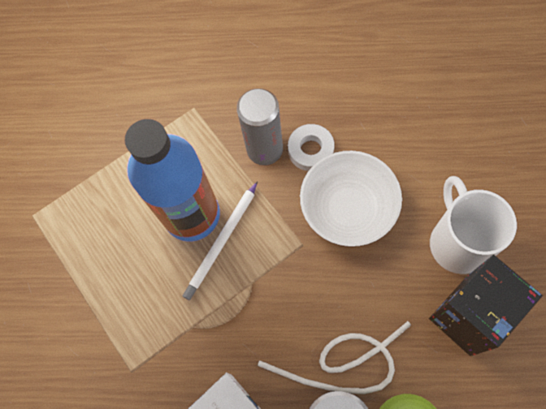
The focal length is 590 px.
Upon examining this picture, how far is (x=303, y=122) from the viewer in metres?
0.866

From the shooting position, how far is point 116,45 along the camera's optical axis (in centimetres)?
92.9

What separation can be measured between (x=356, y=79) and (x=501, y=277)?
379 mm

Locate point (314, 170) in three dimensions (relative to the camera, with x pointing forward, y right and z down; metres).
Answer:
(0.796, 0.056, -0.047)

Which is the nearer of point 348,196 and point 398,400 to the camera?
point 398,400

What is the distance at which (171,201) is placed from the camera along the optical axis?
0.459 metres

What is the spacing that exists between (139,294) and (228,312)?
0.239 m

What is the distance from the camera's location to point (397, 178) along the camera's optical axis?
32.65 inches

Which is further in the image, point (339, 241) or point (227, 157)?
point (339, 241)

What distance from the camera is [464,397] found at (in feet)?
2.391

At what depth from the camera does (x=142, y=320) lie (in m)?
0.542

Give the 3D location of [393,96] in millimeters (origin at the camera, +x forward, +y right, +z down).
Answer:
(872, 180, -161)

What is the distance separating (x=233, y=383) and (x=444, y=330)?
0.904ft

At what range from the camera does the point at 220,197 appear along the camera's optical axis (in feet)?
1.896

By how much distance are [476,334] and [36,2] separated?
2.755 ft

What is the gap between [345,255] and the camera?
0.797 m

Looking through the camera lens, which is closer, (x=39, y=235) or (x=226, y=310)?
(x=226, y=310)
